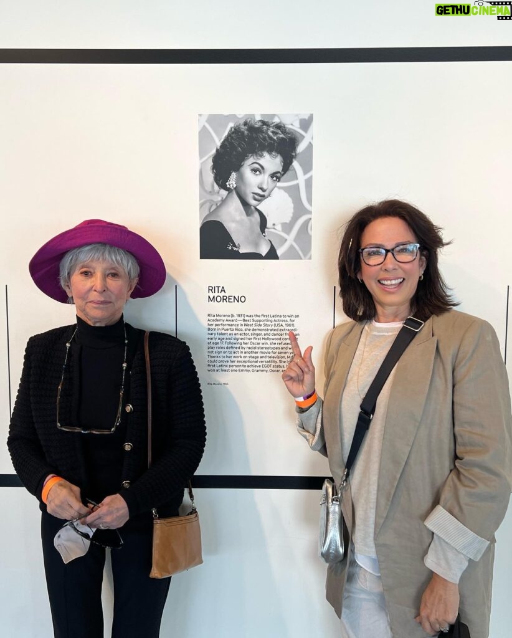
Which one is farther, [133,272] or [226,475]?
[226,475]

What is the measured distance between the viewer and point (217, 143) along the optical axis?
1.58m

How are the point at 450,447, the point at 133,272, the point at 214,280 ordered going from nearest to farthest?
the point at 450,447 < the point at 133,272 < the point at 214,280

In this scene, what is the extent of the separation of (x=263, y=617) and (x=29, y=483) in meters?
1.10

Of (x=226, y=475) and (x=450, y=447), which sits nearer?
(x=450, y=447)

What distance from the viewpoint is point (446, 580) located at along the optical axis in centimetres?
108

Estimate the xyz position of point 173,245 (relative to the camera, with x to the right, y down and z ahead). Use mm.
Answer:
(-322, -285, 1620)

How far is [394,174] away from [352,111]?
0.93 feet

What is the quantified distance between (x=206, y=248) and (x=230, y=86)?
23.9 inches

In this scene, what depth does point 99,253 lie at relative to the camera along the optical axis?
50.9 inches

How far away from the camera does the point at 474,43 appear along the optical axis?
1525mm

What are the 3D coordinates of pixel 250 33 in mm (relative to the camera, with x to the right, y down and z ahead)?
(-20, -1053, 1532)

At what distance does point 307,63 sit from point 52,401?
1483 millimetres

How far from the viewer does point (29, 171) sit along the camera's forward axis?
1.62 meters

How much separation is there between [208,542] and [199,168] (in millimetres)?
1485

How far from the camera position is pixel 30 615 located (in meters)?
1.73

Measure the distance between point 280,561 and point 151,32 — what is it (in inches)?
83.2

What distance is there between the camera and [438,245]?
127cm

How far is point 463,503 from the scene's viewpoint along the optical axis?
1.05 meters

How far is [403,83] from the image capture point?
154 cm

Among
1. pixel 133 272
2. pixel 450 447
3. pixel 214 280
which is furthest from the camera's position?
pixel 214 280

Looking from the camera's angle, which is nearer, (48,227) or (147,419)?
(147,419)

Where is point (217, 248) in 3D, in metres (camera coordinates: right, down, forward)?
(-0.15, -0.28, 1.62)
